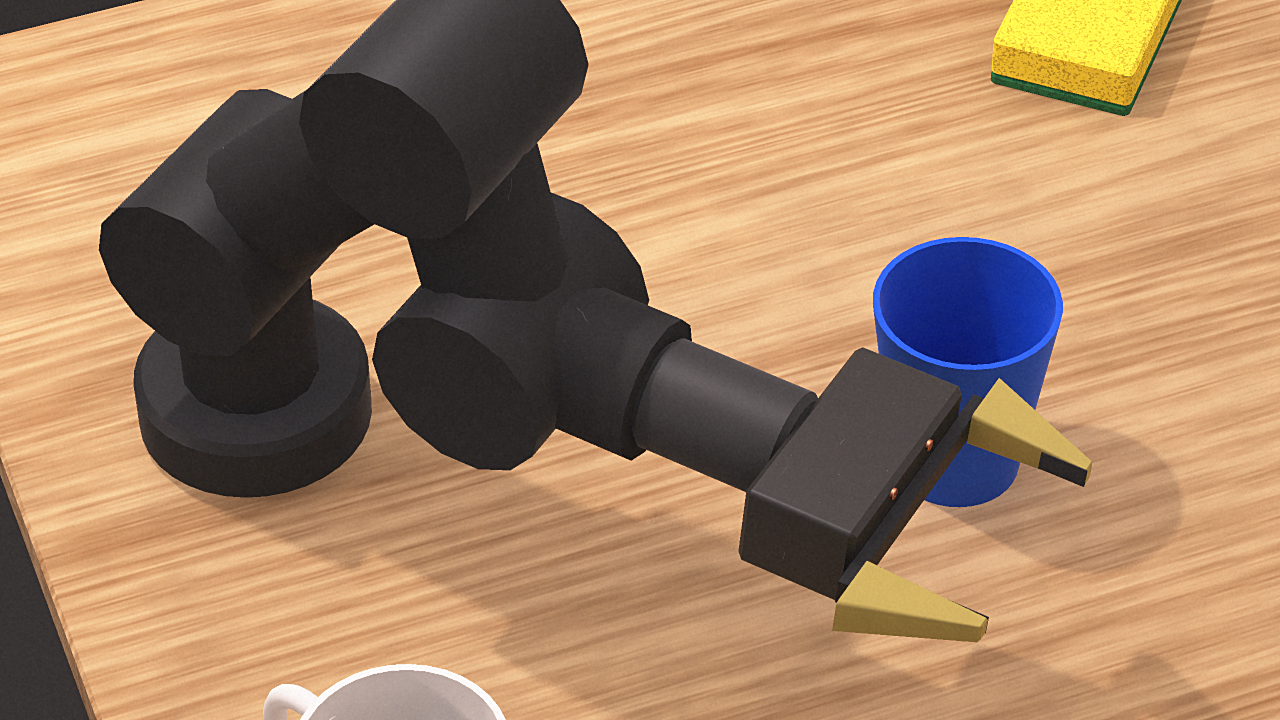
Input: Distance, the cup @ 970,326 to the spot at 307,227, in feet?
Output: 1.1
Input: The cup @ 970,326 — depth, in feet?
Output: 5.6
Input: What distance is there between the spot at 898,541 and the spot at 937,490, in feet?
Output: 0.1
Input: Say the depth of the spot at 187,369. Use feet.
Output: 5.5
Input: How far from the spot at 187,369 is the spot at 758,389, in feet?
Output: 1.0
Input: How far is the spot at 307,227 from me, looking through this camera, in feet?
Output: 5.1
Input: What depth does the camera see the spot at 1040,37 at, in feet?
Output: 6.2
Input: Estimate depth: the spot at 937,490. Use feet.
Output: 5.5
